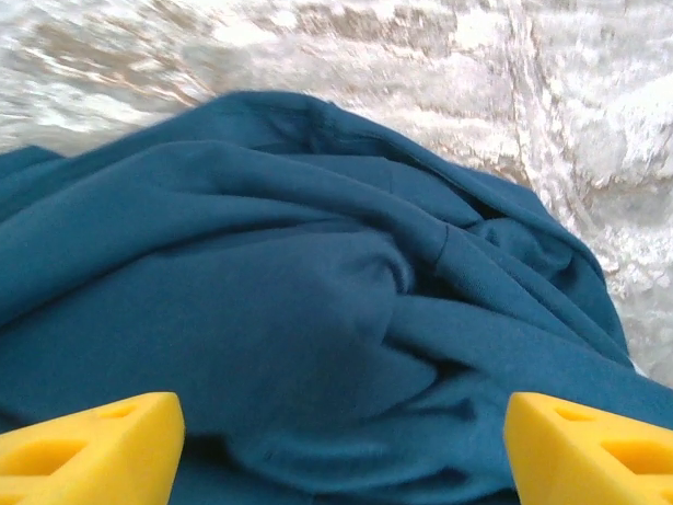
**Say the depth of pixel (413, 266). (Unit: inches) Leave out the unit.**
7

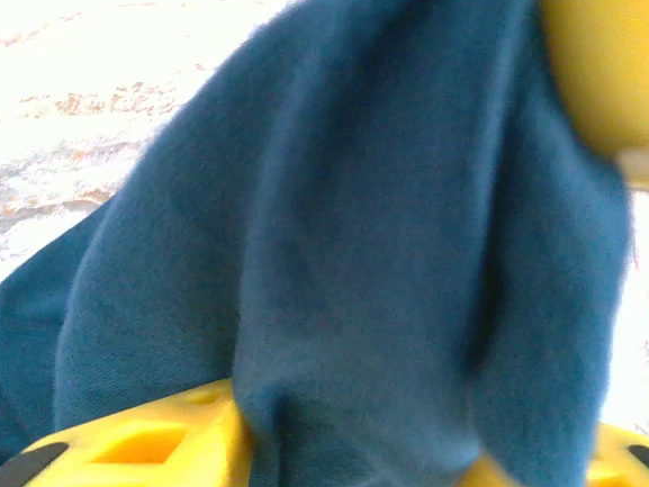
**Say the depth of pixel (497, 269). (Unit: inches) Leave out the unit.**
2

